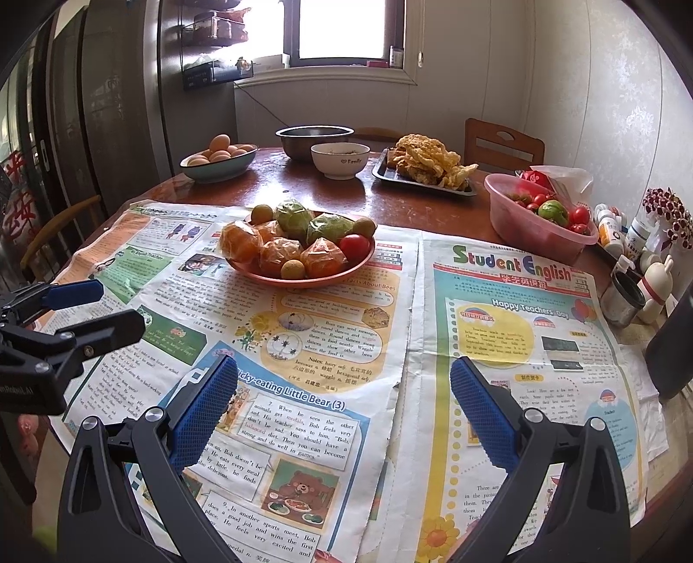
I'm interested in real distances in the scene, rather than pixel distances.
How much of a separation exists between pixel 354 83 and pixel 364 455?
1380mm

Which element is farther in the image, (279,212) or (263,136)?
(263,136)

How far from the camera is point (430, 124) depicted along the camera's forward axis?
3.588 ft

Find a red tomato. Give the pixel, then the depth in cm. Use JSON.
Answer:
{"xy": [354, 246], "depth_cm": 25.1}

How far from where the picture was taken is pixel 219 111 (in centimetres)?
94.1

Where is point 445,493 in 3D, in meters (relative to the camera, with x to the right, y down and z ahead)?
(0.063, 0.129, 0.118)

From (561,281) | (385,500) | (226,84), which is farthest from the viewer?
(226,84)

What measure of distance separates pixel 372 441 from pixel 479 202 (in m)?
0.46

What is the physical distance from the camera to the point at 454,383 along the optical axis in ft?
0.35

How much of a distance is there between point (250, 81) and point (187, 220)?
1162 millimetres

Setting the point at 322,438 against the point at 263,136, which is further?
the point at 263,136

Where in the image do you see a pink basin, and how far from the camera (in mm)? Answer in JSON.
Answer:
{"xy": [529, 230], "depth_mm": 280}

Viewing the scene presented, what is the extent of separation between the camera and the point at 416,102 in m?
1.03

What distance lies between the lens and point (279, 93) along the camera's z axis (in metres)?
1.05

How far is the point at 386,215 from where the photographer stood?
376mm

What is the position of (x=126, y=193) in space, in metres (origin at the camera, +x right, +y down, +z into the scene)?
(-0.901, -0.383, 0.777)

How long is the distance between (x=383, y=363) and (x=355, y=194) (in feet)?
1.05

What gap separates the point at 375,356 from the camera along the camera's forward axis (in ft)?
0.65

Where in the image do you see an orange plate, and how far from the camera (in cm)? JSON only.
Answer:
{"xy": [303, 282], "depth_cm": 22.0}

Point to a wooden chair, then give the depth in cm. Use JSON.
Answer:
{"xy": [502, 145], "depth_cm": 91.4}

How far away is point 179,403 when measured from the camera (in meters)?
0.07
